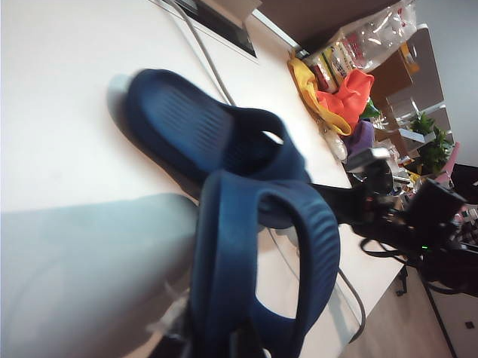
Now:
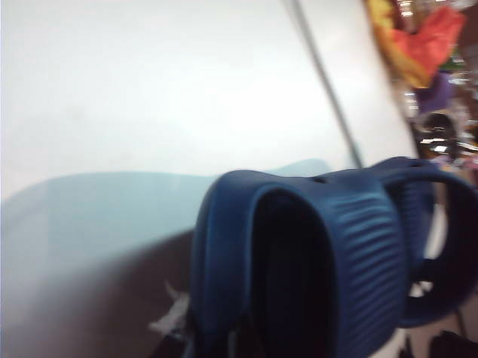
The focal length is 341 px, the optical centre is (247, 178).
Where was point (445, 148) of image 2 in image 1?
hidden
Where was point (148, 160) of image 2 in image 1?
[103, 200]
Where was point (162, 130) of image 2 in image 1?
[114, 180]
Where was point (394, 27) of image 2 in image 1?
[317, 89]
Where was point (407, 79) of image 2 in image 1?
[334, 129]
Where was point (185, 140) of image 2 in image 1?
[132, 186]
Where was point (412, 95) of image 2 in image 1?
[342, 141]
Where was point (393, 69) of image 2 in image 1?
[322, 123]
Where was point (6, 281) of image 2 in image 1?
[13, 272]
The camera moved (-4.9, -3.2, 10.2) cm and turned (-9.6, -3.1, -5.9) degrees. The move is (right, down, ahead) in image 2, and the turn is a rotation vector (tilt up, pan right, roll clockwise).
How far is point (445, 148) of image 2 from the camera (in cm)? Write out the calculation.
In image 1: hidden, so can't triangulate
Depth by eye ≈ 83.2 cm
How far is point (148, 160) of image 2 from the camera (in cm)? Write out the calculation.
In image 1: (103, 200)
Lens distortion: small
Without the rotation = (103, 200) rotated by (9.6, 3.1, 5.9) degrees = (125, 129)
Shift in y = 129 − 160 = -31 px
Pixels from centre = 129 − 178 = -49 px
Depth = (focal length × move down − pixels from centre × move ahead) / shift = (341 × (-3.2) − (-49) × 10.2) / (-31) = (-1091.2 − (-499.8)) / (-31) = -591.4 / (-31) = 19.1 cm
